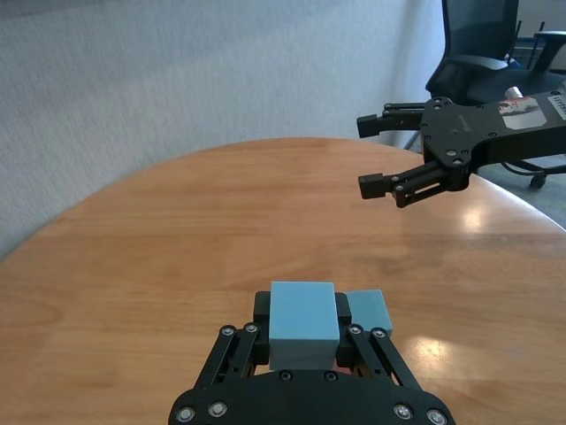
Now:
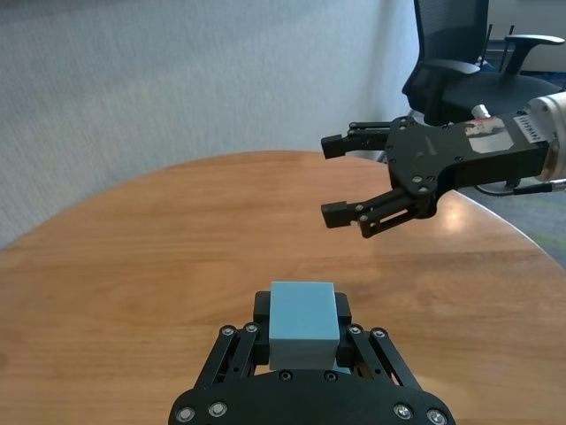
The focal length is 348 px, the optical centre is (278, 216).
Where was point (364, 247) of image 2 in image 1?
[392, 226]
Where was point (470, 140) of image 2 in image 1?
[504, 118]
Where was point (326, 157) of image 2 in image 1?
[361, 136]
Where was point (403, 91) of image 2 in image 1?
[427, 87]
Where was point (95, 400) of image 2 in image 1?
[143, 351]
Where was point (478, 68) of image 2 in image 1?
[505, 64]
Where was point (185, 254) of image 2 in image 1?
[220, 228]
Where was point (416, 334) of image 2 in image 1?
[443, 305]
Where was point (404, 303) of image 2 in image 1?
[431, 277]
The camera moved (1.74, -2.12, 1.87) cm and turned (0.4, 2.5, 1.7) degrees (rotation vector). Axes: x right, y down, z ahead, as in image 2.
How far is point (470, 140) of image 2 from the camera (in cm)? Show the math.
Match in image 1: (504, 118)
Lens distortion: small
With the camera's turn undone = (504, 118) rotated by (-0.4, -2.5, -1.7) degrees = (480, 117)
Disparity in y = 117 - 140 = -23 px
Pixels from centre = 117 - 216 = -99 px
Depth = (focal length × move down - pixels from centre × move ahead) / disparity = (348 × (-2.12) - (-99) × 1.87) / (-23) = (-737.76 - (-185.13)) / (-23) = -552.63 / (-23) = 24.0 cm
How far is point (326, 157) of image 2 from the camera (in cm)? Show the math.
Match in image 1: (361, 136)
Lens distortion: small
With the camera's turn undone = (361, 136) rotated by (-0.4, -2.5, -1.7) degrees = (343, 137)
Disparity in y = 137 - 157 = -20 px
Pixels from centre = 137 - 216 = -79 px
Depth = (focal length × move down - pixels from centre × move ahead) / disparity = (348 × (-2.12) - (-79) × 1.87) / (-20) = (-737.76 - (-147.73)) / (-20) = -590.03 / (-20) = 29.5 cm
